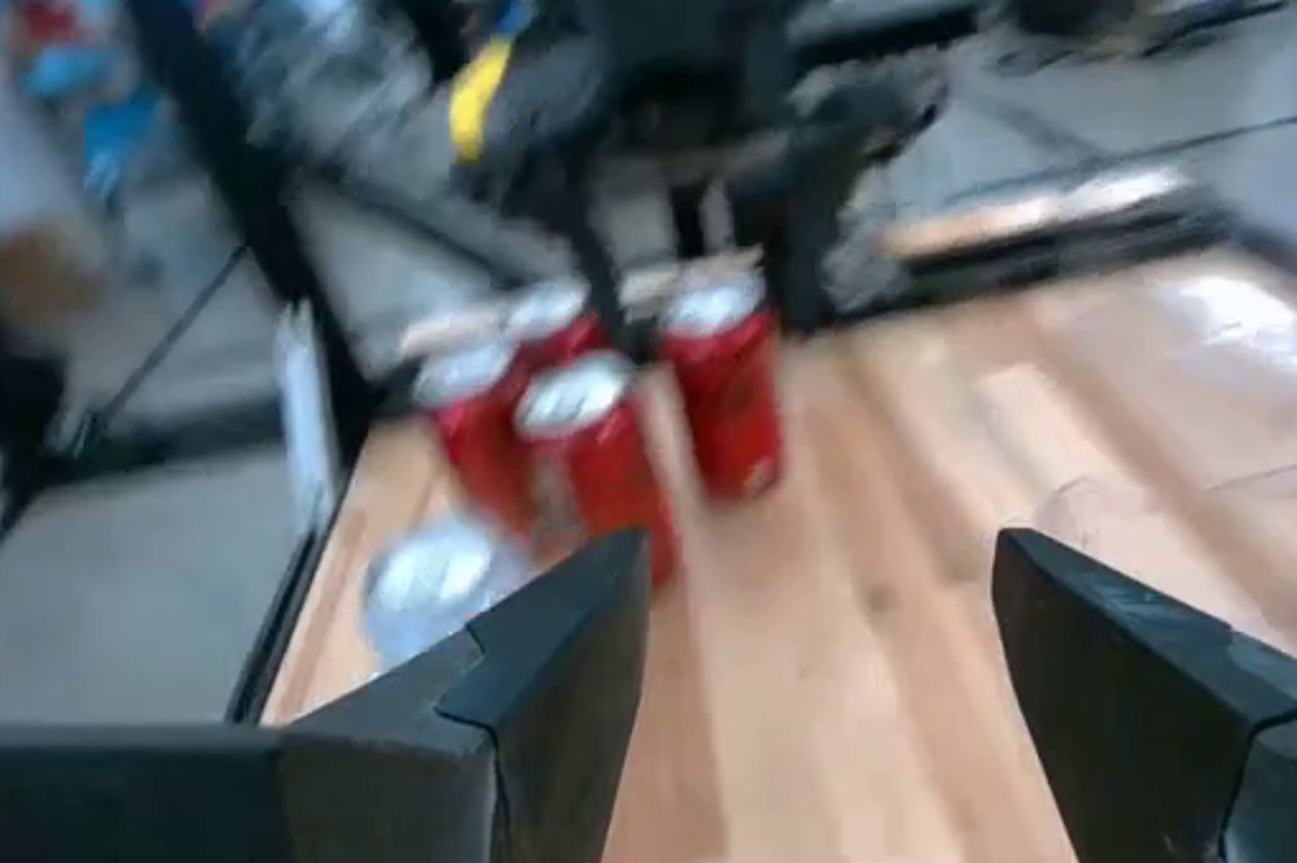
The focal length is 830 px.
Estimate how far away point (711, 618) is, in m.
0.439
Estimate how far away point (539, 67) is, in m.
0.309
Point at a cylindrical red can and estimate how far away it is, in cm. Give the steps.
Pixel: (577, 422)
Opposite edges: (542, 492), (650, 462)
Size in pixels = sqrt((650 - 542)^2 + (492 - 462)^2) = 112 px
Real size ≈ 5.5 cm
Distance = focal length * real size / size in pixels = 830 * 5.5 / 112 = 40.8 cm
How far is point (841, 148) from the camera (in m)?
0.312
